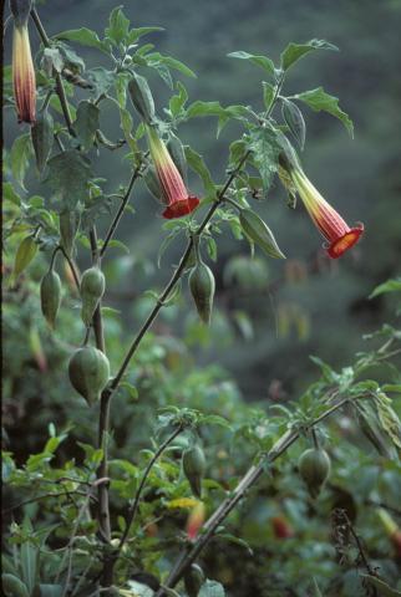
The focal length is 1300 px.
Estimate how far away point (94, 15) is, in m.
2.26
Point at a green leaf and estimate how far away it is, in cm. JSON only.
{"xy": [29, 559], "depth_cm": 194.3}
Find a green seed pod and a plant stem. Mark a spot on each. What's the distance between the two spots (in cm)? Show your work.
Green seed pod: pixel (42, 138), depth ≈ 175.4 cm
Plant stem: pixel (174, 276), depth ≈ 185.8 cm
Offset across the image ≈ 25.5 cm
Depth offset = 185.8 − 175.4 = 10.4 cm
Total distance = √(offset across the image² + depth offset²) = √(25.5² + 10.4²) = 27.5 cm
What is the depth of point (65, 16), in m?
2.20
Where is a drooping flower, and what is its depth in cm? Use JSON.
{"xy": [324, 214], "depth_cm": 182.0}
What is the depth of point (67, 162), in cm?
170.6
